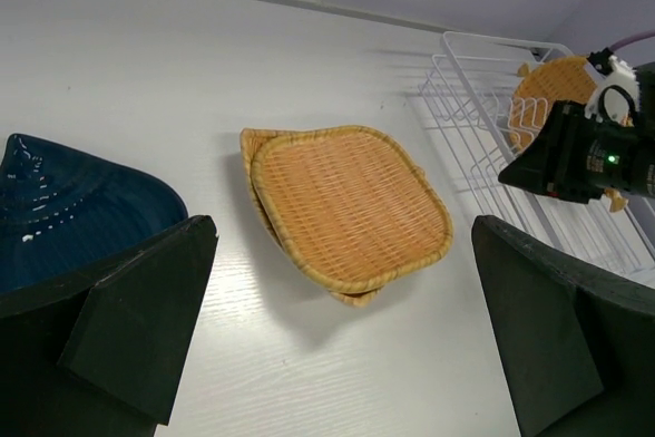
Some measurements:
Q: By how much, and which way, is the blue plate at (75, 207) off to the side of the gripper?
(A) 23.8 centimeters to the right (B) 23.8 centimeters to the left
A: B
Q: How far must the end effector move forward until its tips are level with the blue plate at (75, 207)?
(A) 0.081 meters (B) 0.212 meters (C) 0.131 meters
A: C
